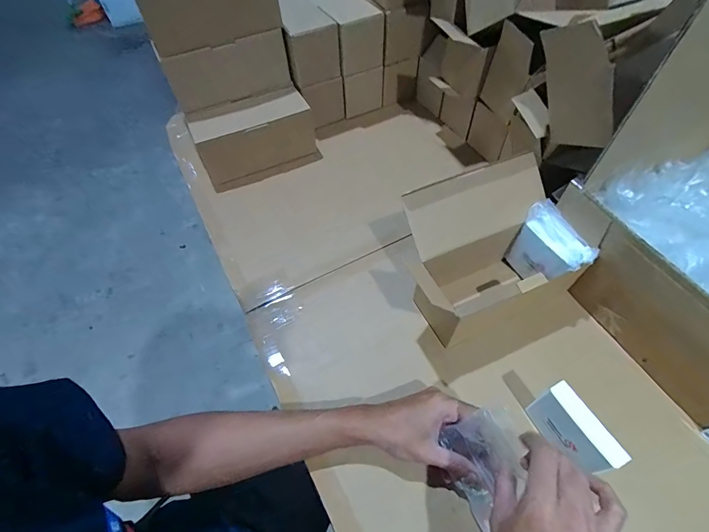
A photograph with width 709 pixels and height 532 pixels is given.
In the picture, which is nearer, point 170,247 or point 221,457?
point 221,457

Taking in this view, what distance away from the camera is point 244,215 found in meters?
0.735

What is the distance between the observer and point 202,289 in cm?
141.3

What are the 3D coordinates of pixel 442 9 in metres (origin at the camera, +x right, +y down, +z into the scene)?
(0.160, -0.465, 0.657)

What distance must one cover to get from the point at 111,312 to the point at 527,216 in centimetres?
155.5

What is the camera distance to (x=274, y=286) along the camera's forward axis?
1.834ft

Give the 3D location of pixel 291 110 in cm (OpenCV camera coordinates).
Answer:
(-11.5, -28.6, 66.8)

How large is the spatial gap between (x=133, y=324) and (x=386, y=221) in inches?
48.73

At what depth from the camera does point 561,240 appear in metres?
0.481

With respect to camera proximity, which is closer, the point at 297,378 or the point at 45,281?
the point at 297,378

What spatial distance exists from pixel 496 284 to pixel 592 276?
0.416 ft

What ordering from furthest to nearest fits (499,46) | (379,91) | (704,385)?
1. (379,91)
2. (499,46)
3. (704,385)

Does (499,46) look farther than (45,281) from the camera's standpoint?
No

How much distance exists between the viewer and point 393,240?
615 mm

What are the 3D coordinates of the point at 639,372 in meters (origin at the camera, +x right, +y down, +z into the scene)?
(0.387, 0.144, 0.492)

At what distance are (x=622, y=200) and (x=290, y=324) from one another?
1.544 feet

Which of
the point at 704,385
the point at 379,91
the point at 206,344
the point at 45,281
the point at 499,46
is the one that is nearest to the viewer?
the point at 704,385

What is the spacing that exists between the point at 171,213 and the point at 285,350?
4.788ft

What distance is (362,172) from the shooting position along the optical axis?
0.754 metres

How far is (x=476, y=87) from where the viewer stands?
659mm

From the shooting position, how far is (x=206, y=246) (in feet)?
5.179

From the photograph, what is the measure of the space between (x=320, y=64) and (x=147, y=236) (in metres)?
1.303

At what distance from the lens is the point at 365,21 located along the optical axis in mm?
684
